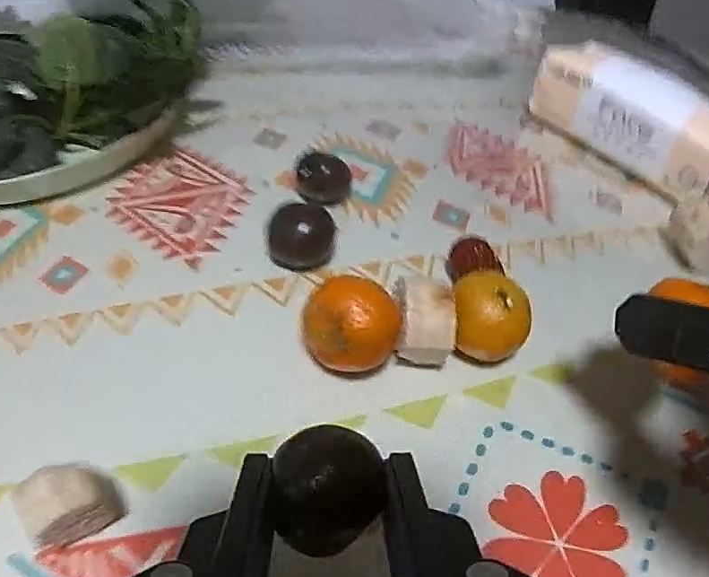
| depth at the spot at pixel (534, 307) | 0.23 m |
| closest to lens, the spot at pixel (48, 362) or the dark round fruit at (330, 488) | the dark round fruit at (330, 488) |
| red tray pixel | no red tray in view |
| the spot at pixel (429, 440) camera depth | 0.18 m |
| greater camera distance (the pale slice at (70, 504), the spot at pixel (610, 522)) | the spot at pixel (610, 522) |
